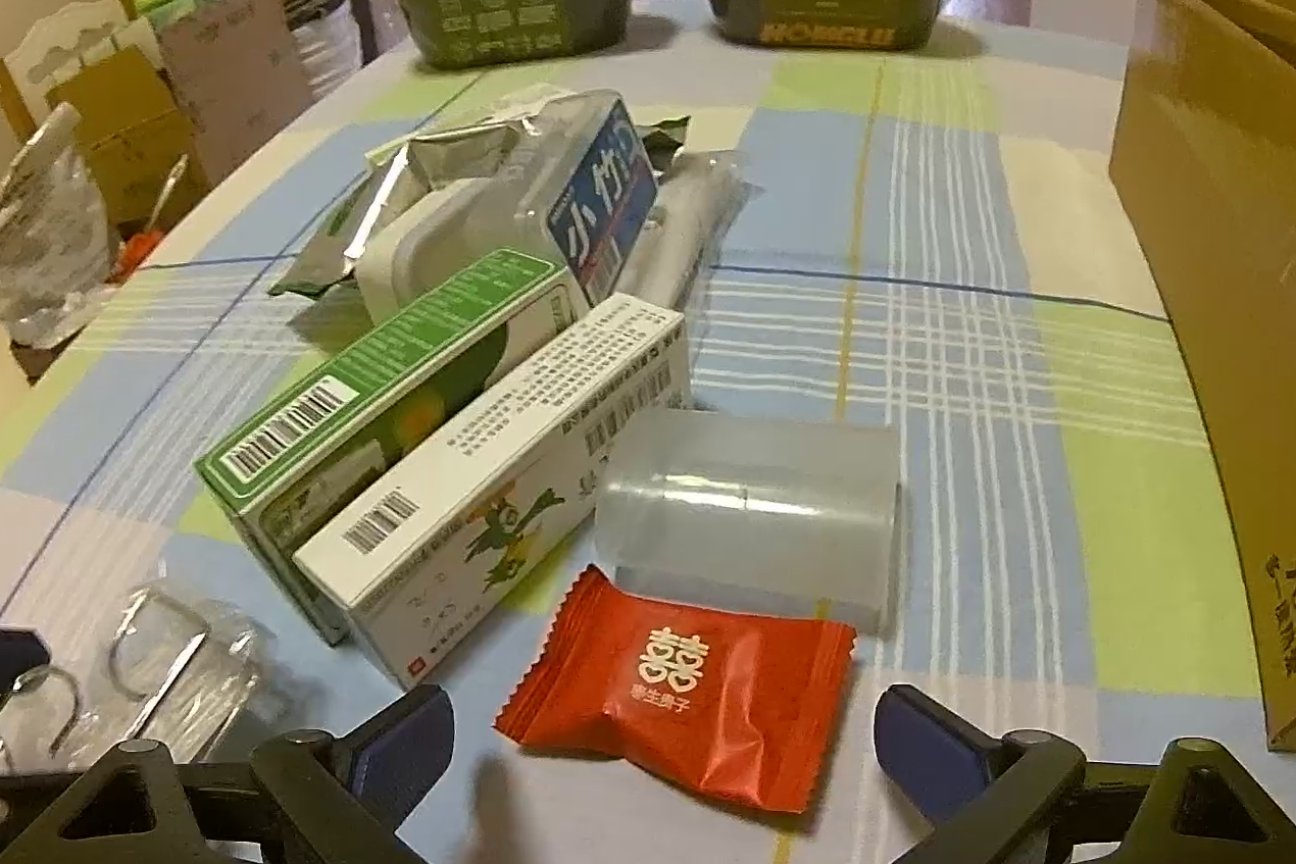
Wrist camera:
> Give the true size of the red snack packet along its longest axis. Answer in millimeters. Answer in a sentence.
The overall length of the red snack packet works out to 69 mm.
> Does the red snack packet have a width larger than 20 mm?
yes
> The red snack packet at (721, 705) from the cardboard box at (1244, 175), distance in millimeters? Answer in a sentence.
The distance separating the red snack packet at (721, 705) and the cardboard box at (1244, 175) is roughly 239 mm.
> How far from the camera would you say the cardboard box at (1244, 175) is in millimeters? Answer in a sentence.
Looking through the camera, the cardboard box at (1244, 175) is about 179 mm away.
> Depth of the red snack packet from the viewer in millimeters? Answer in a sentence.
The red snack packet has a depth from the camera of 164 mm.
